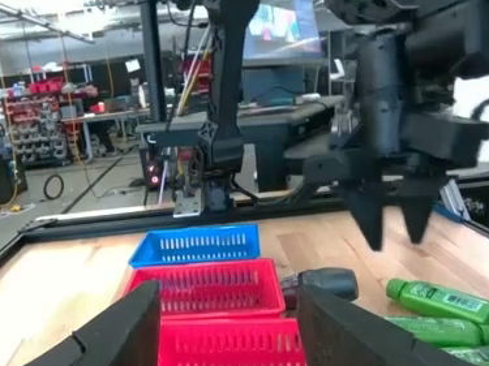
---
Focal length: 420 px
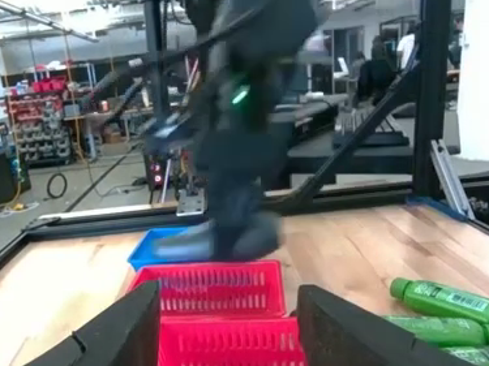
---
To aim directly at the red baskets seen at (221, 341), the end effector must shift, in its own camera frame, down.
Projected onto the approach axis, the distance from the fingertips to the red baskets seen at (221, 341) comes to 0.232 meters.
